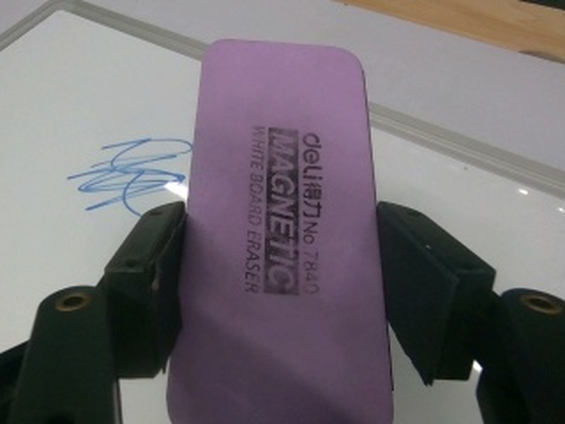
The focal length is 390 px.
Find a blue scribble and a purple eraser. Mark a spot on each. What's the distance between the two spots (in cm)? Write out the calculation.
Blue scribble: at (131, 177), depth ≈ 23.5 cm
Purple eraser: at (281, 354), depth ≈ 8.0 cm
Difference across the image ≈ 9.1 cm
Depth difference = 23.5 - 8.0 = 15.5 cm
Straight-line distance = √(difference across the image² + depth difference²) = √(9.1² + 15.5²) = 18.0 cm
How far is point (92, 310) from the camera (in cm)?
6.3
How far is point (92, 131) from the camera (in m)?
0.259
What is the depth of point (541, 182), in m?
0.203
